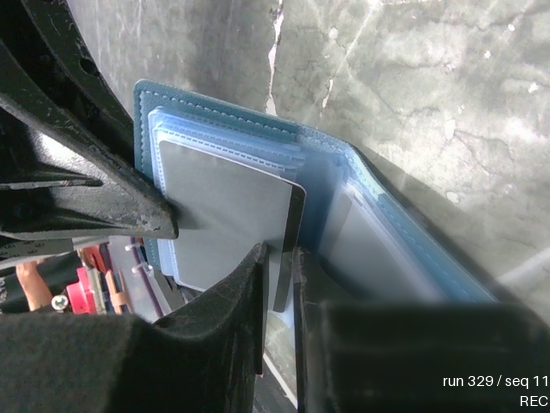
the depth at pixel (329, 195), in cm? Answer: 13.2 cm.
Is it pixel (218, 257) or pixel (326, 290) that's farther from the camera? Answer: Pixel (218, 257).
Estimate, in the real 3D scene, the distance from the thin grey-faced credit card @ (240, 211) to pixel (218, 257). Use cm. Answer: 2.9 cm.
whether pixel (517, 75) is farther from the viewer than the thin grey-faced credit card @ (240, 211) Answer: No.
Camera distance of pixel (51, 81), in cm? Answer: 16.0 cm.
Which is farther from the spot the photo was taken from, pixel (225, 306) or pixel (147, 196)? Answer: Pixel (147, 196).
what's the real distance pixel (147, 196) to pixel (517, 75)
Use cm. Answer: 12.5 cm.
